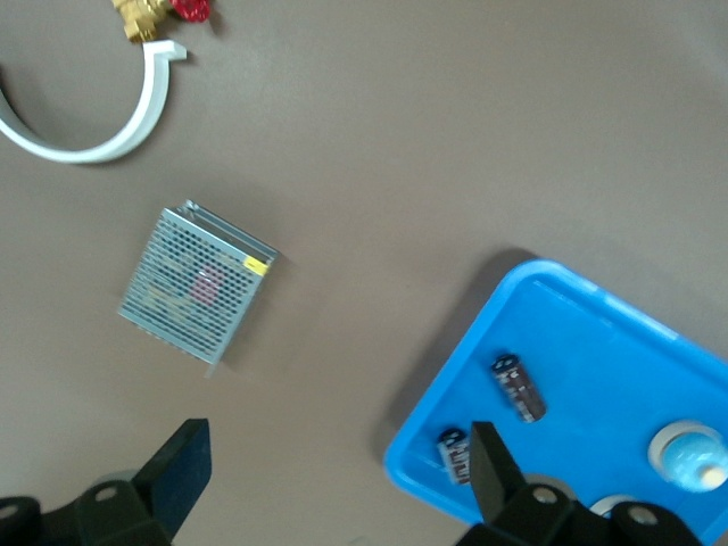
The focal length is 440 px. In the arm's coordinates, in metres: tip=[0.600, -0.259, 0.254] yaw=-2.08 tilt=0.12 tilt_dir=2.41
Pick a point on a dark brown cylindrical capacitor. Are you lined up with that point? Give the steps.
Dark brown cylindrical capacitor: pixel (509, 372)
Where the gripper would land: (364, 287)
Offset right in the picture ≈ 0.131 m
Offset up in the picture ≈ -0.075 m
Picture right, in the arm's axes = (cos(yaw), sin(yaw)) = (cos(-2.08), sin(-2.08)) = (-0.487, -0.873)
Picture up, in the arm's axes = (-sin(yaw), cos(yaw)) = (0.873, -0.487)
Move = offset right · picture right + offset up · picture up = 0.131 · (-0.487, -0.873) + (-0.075) · (0.873, -0.487) = (-0.129, -0.078) m
New position = tip + move = (0.600, -0.259) + (-0.129, -0.078) = (0.471, -0.337) m
Distance to move = √((-0.129)² + (-0.078)²) = 0.151 m
Lined up (within 0.02 m)? 0.151 ≥ 0.02, so no
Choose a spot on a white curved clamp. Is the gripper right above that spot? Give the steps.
White curved clamp: pixel (163, 51)
Where the gripper would land: (364, 287)
Offset right in the picture ≈ -0.158 m
Offset up in the picture ≈ 0.204 m
Picture right, in the arm's axes = (cos(yaw), sin(yaw)) = (cos(-2.08), sin(-2.08)) = (-0.487, -0.873)
Picture up, in the arm's axes = (-sin(yaw), cos(yaw)) = (0.873, -0.487)
Move = offset right · picture right + offset up · picture up = -0.158 · (-0.487, -0.873) + 0.204 · (0.873, -0.487) = (0.255, 0.039) m
New position = tip + move = (0.600, -0.259) + (0.255, 0.039) = (0.855, -0.220) m
Distance to move = √(0.255² + 0.039²) = 0.258 m
Lined up (within 0.02 m)? 0.258 ≥ 0.02, so no
